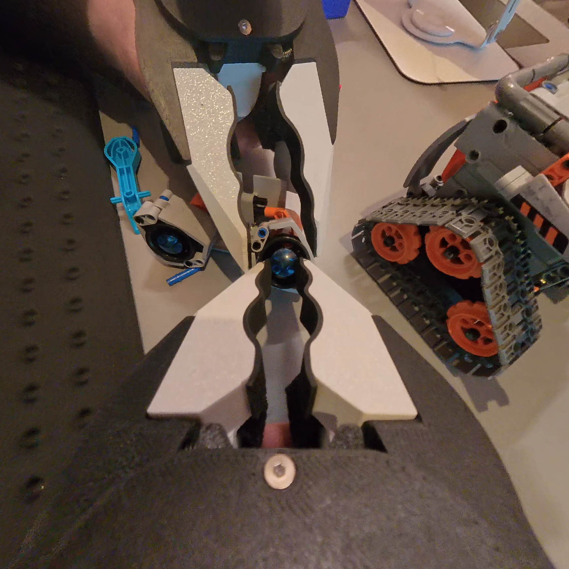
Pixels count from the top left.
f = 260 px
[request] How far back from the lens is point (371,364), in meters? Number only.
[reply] 0.076
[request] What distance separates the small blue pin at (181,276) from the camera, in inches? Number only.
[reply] 7.3
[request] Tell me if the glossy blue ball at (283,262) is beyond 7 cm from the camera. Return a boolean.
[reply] true
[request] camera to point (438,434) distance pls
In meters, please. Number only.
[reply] 0.059
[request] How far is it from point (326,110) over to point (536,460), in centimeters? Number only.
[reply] 24.4
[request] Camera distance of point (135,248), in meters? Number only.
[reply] 0.196
